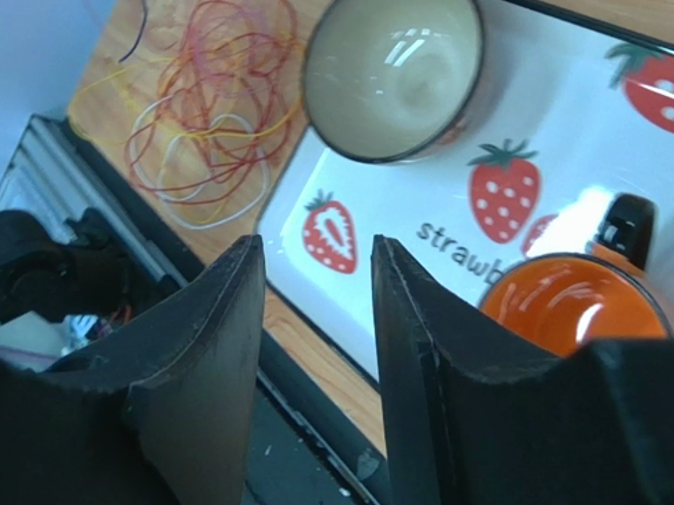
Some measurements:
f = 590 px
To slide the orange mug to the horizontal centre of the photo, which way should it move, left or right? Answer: left
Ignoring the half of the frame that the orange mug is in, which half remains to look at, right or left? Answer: left
